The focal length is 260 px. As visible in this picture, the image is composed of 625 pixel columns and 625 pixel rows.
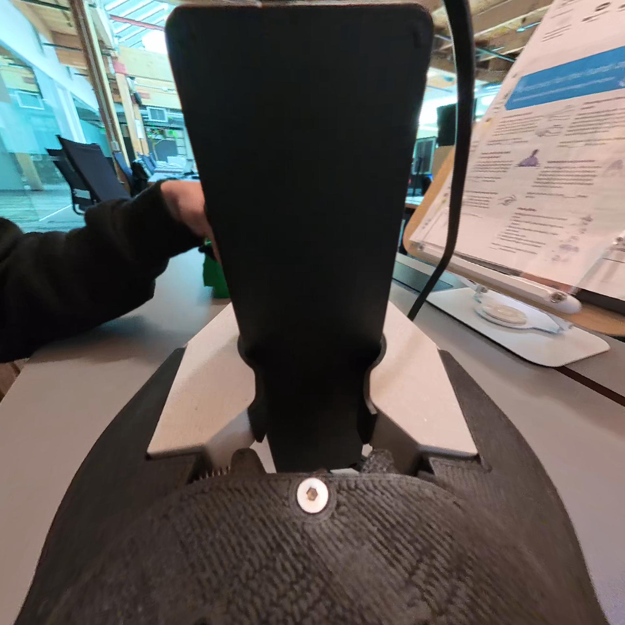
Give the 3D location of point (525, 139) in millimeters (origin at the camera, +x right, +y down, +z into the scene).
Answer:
(288, -234, 354)

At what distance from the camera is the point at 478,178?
393 millimetres

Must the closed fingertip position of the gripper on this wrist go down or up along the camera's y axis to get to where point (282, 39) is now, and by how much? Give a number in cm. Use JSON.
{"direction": "up", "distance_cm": 3.3}

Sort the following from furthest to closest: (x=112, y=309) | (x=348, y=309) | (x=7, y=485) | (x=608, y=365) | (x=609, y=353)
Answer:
(x=609, y=353)
(x=608, y=365)
(x=112, y=309)
(x=7, y=485)
(x=348, y=309)

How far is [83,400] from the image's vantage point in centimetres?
25.8

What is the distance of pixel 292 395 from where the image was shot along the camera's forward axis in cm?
9.7

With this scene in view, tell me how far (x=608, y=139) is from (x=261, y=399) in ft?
1.481

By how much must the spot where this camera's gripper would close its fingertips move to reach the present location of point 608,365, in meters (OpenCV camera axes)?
(0.390, 0.084, 0.193)

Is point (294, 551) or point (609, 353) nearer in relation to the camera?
point (294, 551)

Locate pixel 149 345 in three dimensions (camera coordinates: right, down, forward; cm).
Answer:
(-21.0, 4.2, 33.9)

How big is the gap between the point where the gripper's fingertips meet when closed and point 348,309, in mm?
75

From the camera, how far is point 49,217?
13.593 ft

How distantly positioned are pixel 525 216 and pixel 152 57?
6981mm

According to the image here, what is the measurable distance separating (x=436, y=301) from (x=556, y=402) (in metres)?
0.235

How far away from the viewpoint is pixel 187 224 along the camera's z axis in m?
0.281

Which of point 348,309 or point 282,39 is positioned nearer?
point 282,39

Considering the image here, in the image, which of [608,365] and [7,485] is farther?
[608,365]

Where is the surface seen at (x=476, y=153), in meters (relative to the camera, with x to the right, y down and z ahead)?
(0.254, -0.247, 0.406)

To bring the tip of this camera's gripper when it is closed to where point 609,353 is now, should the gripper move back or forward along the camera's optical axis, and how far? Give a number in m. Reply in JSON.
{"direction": "forward", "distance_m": 0.217}

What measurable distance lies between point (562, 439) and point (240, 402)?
1.045ft

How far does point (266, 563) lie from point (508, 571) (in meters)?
0.038

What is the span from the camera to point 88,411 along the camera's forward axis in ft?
0.810

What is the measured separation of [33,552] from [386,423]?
0.779ft

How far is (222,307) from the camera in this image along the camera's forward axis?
43.8cm

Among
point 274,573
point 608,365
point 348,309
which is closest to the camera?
point 274,573

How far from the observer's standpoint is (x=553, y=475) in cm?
21.4

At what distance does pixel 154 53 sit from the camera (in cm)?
467.8
